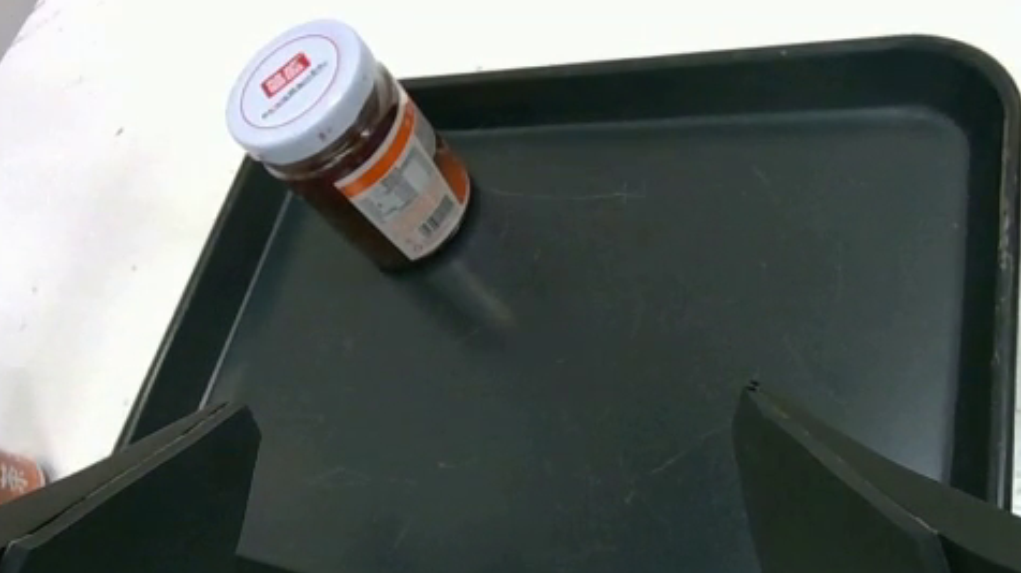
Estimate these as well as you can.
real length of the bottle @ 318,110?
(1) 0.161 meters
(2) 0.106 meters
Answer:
(2)
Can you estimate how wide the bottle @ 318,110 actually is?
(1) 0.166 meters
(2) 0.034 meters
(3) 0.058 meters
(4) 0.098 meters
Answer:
(3)
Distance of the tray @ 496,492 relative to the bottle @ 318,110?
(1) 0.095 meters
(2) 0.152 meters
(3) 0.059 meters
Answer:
(2)
